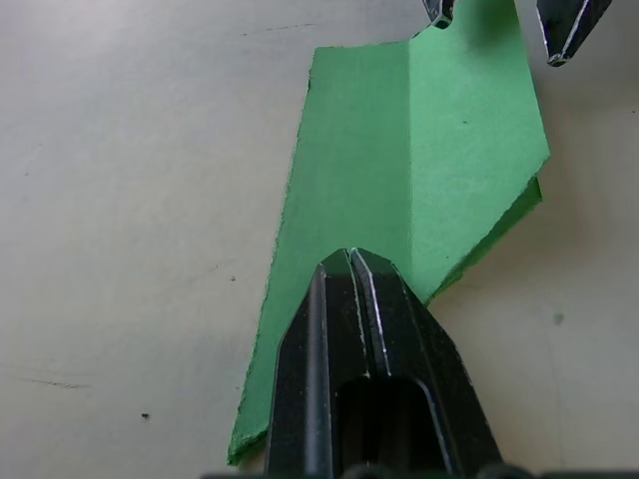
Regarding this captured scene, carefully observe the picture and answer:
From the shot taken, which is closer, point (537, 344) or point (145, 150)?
point (537, 344)

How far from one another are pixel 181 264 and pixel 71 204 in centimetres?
5.1

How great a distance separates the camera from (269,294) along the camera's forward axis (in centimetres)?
10.3

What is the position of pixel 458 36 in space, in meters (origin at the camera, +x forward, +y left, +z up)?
(0.135, -0.048, 0.070)

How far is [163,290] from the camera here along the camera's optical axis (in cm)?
10.8

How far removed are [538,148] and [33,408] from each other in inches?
5.82

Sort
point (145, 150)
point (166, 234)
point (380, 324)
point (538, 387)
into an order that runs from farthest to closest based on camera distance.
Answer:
point (145, 150)
point (166, 234)
point (538, 387)
point (380, 324)

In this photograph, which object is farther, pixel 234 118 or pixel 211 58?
pixel 211 58

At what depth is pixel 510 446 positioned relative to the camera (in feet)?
0.264

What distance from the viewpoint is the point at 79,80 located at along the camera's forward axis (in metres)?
0.169

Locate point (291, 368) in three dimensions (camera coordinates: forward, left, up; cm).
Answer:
(6.4, 0.5, -2.1)

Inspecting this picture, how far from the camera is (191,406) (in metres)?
0.090

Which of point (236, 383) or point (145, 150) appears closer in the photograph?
point (236, 383)

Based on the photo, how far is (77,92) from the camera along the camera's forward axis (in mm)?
165

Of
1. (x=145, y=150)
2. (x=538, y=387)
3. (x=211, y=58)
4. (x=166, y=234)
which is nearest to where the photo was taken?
(x=538, y=387)

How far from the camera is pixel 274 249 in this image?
0.363 ft

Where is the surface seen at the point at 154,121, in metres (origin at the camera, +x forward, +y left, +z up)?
(0.148, 0.063, 0.044)

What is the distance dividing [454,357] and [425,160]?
0.225 ft

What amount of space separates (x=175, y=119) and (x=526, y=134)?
0.120 m

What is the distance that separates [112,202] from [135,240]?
20 millimetres

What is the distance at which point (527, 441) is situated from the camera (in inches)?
3.17

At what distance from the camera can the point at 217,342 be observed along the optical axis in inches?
3.86

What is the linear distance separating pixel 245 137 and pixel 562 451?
124 millimetres
